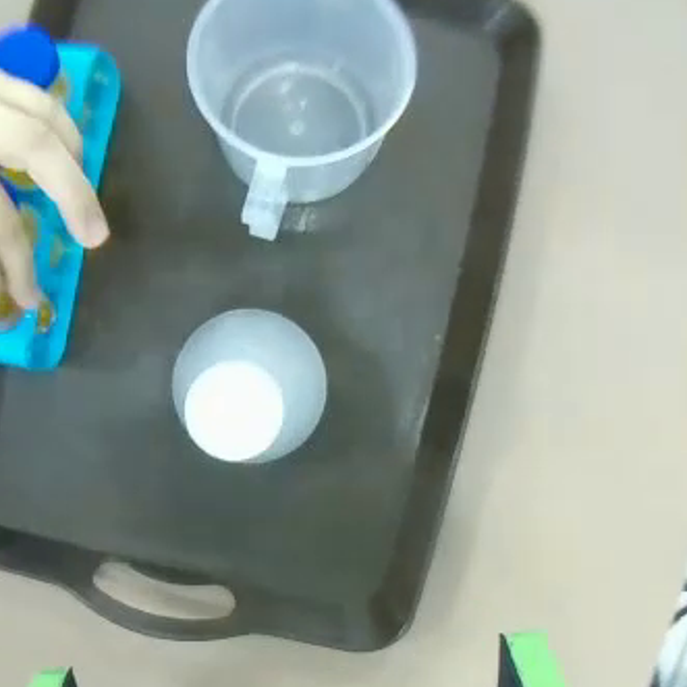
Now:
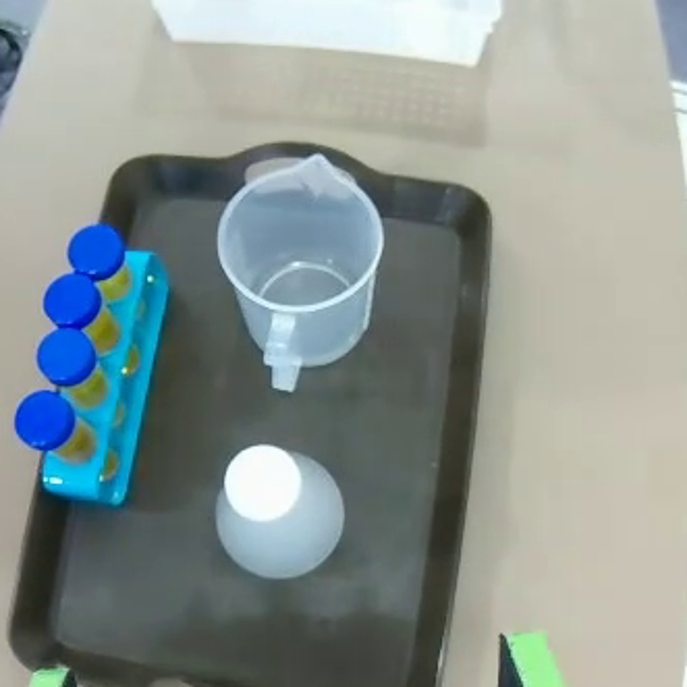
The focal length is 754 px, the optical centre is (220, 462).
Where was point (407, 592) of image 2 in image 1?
[394, 485]
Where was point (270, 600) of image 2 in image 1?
[236, 488]
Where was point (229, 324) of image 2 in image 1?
[197, 138]
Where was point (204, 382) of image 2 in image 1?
[162, 213]
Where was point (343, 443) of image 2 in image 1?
[332, 300]
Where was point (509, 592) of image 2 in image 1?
[509, 493]
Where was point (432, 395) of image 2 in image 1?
[447, 251]
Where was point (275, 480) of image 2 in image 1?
[253, 413]
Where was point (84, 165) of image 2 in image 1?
out of view
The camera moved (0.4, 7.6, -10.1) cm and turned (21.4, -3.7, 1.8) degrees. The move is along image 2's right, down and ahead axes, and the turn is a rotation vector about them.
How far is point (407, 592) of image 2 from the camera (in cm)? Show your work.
Match in image 1: (394, 485)
Lens distortion: small
Without the rotation = (394, 485) rotated by (-21.4, 3.7, -1.8) degrees = (470, 780)
Disparity in y = 780 - 592 = 188 px
Pixels from centre = 780 - 462 = 318 px
Depth = (focal length · move down - pixels from centre · move ahead) / disparity = (754 · 7.6 - 318 · (-10.1)) / 188 = (5730.4 - (-3211.8)) / 188 = 8942.2 / 188 = 47.6 cm
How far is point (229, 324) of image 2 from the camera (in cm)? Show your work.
Match in image 1: (197, 138)
Lens distortion: too large to triangulate
Depth by eye ≈ 53.9 cm
